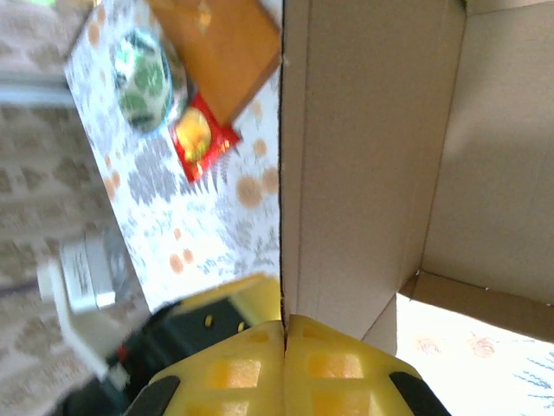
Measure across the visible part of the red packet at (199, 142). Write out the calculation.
Actual size ≈ 7.1 cm
Edges: (179, 120), (216, 160)
Apparent size = √((216 - 179)² + (160 - 120)²) = 54 px
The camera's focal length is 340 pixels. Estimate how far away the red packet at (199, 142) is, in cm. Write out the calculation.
Depth = focal length · actual size / apparent size = 340 · 7.1 / 54 = 44.7 cm
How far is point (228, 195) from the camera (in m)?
0.43
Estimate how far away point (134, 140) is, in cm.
54.5
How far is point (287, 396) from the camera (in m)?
0.06
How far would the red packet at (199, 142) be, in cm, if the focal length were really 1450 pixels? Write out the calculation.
Depth = focal length · actual size / apparent size = 1450 · 7.1 / 54 = 190.6 cm
